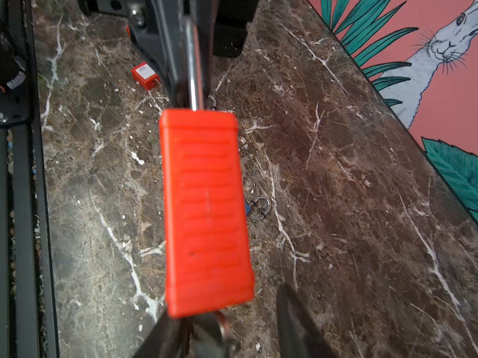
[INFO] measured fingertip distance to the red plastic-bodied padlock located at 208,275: 5.3 centimetres
